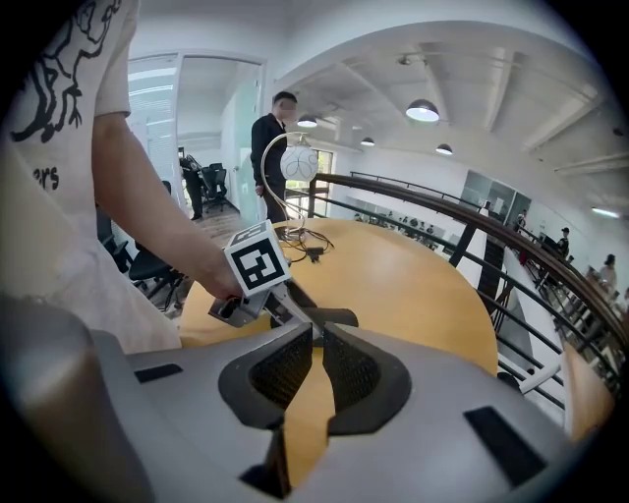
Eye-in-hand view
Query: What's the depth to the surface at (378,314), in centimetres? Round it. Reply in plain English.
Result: The z-distance from the camera to the surface at (378,314) is 33 cm.
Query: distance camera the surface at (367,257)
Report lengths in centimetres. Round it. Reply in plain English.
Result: The surface at (367,257) lies at roughly 54 cm from the camera.
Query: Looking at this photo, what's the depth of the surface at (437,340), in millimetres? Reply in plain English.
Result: The camera is separated from the surface at (437,340) by 261 mm.
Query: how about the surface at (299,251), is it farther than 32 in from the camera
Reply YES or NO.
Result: NO.
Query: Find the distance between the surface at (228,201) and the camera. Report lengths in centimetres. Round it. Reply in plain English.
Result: The camera sees the surface at (228,201) at a depth of 350 cm.
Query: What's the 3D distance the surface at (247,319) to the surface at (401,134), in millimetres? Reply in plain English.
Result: The 3D distance between the surface at (247,319) and the surface at (401,134) comes to 6201 mm.
